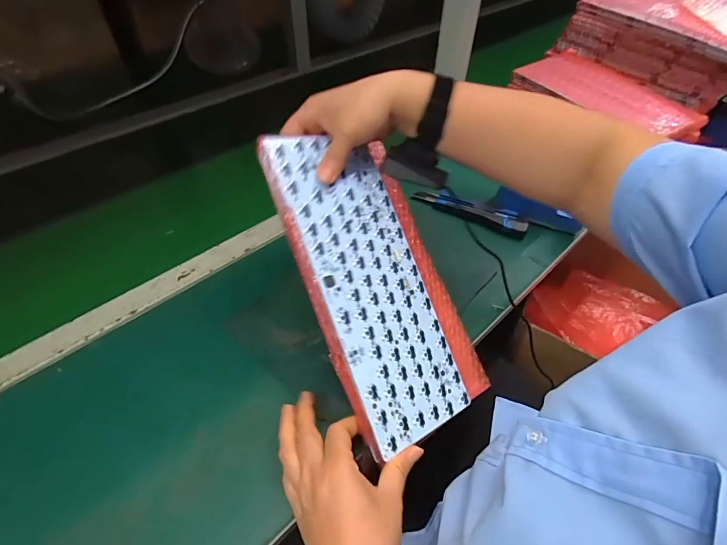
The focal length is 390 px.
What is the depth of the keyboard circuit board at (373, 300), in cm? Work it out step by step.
Opposite edges: (303, 135), (431, 434)
Actual size ≈ 32.2 cm
Size in the image = √((431 - 303)² + (434 - 135)²) = 325 px
Distance = focal length · actual size / size in the image = 390 · 32.2 / 325 = 38.6 cm
